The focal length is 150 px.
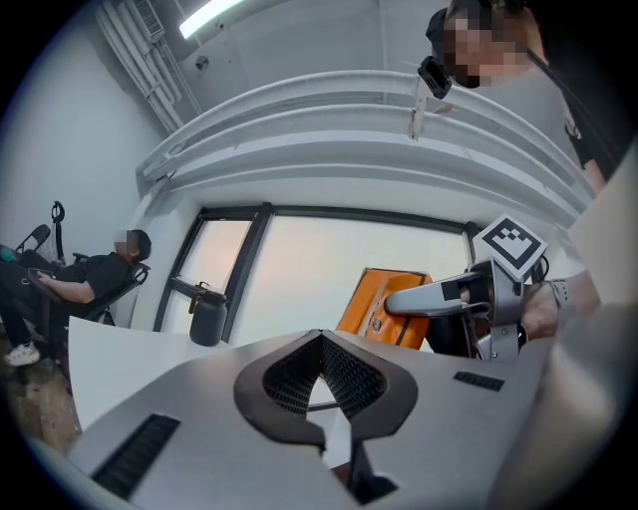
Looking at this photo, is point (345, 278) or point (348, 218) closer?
point (345, 278)

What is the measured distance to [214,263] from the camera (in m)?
1.206

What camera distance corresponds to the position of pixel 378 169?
2.751 ft

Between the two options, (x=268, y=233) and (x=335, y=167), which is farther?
(x=268, y=233)

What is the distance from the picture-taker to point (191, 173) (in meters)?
1.253

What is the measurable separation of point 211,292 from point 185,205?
1.380m

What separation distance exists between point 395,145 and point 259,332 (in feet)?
5.013

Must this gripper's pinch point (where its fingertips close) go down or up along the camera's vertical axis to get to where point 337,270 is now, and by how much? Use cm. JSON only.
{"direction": "down", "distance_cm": 5.0}

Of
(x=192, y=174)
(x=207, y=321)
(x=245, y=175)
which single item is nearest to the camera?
(x=207, y=321)

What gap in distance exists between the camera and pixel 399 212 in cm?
101.1

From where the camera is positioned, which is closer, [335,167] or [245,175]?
[335,167]

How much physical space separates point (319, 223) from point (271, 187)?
0.460 meters

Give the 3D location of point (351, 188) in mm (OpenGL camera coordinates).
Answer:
(205, 430, -914)

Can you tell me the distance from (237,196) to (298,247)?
2.466ft

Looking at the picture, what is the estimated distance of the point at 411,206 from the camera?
0.924 m

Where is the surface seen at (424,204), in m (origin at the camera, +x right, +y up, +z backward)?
(0.704, 0.341, -0.868)

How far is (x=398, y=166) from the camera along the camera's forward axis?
2.743 feet

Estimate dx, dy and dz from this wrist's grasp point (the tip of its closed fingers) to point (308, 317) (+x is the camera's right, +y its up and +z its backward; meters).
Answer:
(-0.079, -0.346, -0.811)

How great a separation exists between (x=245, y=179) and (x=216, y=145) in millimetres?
391

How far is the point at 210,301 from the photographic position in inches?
20.46

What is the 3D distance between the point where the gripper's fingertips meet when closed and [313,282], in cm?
90.2

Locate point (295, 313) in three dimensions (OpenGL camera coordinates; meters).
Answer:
(-0.158, -0.383, -0.945)

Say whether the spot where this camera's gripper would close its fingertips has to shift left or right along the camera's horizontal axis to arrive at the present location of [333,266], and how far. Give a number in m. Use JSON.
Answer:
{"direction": "right", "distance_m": 0.086}

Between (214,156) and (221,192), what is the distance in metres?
0.342

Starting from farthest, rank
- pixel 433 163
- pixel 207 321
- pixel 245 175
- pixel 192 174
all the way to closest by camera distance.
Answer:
pixel 192 174 → pixel 245 175 → pixel 433 163 → pixel 207 321

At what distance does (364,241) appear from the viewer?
3.413 ft

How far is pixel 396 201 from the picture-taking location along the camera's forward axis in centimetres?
92.0
